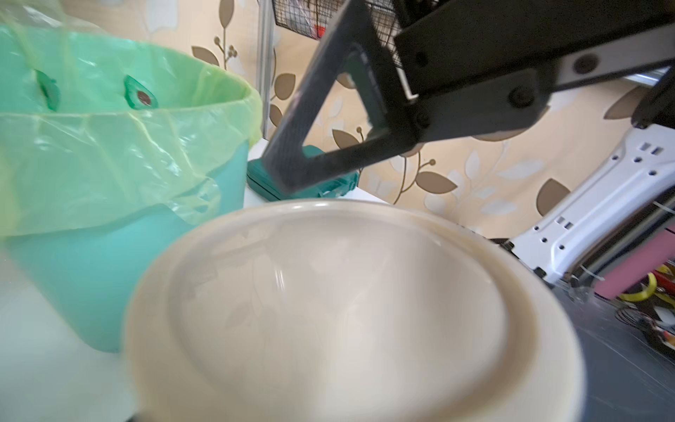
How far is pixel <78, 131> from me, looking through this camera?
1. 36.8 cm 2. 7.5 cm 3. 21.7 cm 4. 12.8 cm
4.
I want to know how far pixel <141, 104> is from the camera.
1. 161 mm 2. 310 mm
2.
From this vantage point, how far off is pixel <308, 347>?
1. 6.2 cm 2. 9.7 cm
2.
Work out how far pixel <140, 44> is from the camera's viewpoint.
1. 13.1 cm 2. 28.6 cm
2.
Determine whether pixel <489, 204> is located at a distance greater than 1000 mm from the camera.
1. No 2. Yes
1.
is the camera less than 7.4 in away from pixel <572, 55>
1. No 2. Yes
2.
